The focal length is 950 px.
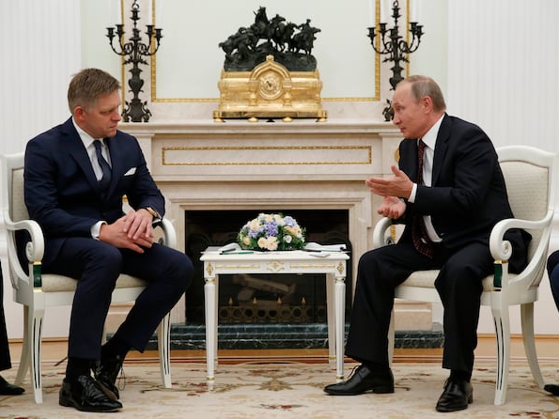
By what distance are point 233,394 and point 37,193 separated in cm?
115

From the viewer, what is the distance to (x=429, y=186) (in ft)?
13.2

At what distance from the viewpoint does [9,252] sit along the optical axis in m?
4.05

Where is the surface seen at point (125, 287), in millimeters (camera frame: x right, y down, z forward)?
(-641, 326, 3967)

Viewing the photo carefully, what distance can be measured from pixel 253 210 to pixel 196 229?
379mm

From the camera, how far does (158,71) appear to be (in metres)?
5.89

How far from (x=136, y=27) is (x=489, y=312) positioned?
109 inches

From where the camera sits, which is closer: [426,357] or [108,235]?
[108,235]

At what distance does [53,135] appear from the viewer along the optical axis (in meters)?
4.02

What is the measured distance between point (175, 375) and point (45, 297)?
2.99ft

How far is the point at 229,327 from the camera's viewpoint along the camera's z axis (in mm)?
5692

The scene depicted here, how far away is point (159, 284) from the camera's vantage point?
3.99 metres

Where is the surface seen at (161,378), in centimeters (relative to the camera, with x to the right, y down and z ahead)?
(-54, 76, 431)

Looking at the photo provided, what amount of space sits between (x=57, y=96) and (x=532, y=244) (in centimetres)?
308

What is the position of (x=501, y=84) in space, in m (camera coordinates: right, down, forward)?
(1.35, -0.76, 5.79)

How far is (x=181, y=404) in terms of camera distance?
12.3ft

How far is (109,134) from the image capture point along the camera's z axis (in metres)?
4.03

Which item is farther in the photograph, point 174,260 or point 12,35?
point 12,35

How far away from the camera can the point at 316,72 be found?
5734mm

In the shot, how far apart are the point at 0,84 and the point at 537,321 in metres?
3.55

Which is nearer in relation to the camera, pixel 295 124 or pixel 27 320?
pixel 27 320
